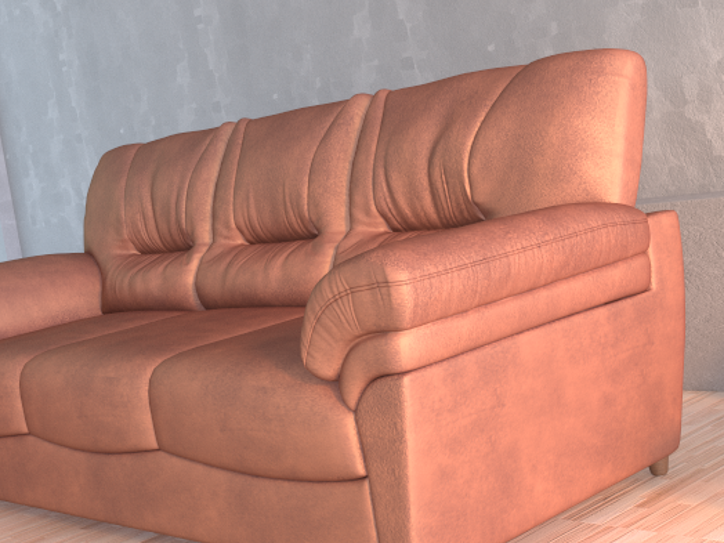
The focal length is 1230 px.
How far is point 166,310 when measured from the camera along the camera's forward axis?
3.56 metres

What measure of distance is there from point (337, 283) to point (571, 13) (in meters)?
1.93

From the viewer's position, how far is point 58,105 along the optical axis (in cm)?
580

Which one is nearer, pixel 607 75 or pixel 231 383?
pixel 231 383

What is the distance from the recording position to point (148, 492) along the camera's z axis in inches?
107

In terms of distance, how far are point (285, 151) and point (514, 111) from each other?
754 mm

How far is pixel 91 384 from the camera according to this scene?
278 cm

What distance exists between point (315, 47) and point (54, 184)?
199 cm

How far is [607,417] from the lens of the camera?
2.58m

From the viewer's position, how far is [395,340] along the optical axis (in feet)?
6.95

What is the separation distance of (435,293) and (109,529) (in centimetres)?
130

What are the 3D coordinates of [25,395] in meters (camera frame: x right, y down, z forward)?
(-0.84, 0.31, 3.01)

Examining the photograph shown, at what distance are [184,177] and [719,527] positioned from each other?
184 cm

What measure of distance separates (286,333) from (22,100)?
3.81m

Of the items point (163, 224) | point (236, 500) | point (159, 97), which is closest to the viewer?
point (236, 500)

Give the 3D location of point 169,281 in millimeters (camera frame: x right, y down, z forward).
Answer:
(-557, 28, 3511)

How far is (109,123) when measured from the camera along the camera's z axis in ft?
18.1

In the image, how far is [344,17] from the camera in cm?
442

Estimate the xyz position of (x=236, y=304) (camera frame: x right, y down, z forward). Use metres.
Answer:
(-0.34, 0.09, 3.31)

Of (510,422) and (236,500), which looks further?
(236,500)

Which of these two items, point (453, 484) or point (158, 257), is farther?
point (158, 257)

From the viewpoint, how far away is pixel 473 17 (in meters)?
4.03

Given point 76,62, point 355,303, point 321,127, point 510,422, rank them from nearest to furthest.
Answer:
1. point 355,303
2. point 510,422
3. point 321,127
4. point 76,62
